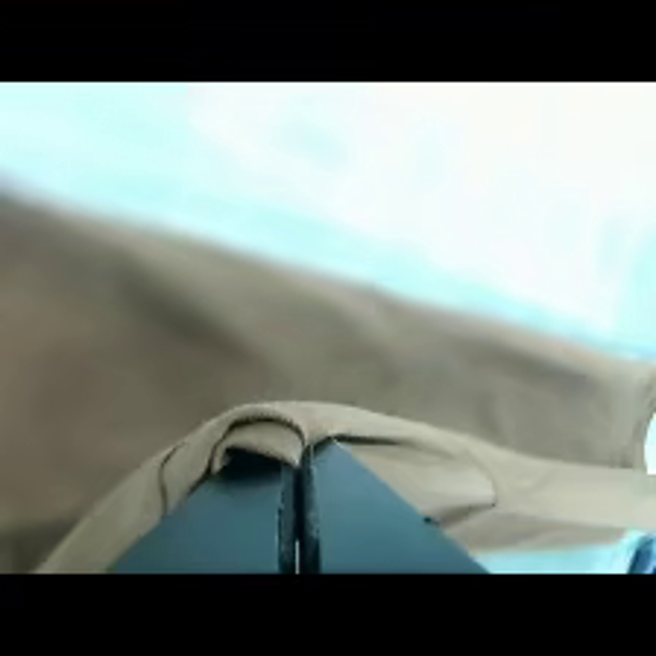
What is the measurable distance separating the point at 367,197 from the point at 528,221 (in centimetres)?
14.1

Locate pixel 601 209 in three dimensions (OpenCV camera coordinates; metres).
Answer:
(0.198, -0.087, 0.470)

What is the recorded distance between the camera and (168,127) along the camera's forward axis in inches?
9.38

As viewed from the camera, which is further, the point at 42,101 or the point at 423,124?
the point at 423,124

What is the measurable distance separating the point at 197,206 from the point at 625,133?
13.39 inches

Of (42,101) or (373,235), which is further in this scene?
(373,235)

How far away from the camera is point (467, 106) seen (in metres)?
0.347

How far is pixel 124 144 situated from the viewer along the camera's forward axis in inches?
9.03

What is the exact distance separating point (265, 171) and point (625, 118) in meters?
0.305

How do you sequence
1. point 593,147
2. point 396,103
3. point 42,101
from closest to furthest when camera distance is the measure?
point 42,101
point 396,103
point 593,147

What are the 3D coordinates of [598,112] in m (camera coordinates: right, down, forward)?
(0.182, -0.141, 0.437)

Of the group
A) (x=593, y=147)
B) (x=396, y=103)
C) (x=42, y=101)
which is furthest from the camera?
(x=593, y=147)

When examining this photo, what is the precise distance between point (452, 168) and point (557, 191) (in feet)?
0.359

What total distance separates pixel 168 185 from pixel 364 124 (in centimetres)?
10.1

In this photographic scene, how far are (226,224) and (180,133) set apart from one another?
0.039m

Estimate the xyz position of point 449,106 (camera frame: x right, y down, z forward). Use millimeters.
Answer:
(69, -112, 338)

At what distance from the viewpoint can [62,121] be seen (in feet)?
0.703

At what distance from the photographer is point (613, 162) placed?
0.466 metres

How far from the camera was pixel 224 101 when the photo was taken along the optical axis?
251mm

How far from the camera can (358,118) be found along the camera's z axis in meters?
0.299

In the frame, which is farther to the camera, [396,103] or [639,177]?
[639,177]

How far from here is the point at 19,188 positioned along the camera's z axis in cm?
21.0

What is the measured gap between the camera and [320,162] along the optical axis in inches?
11.43
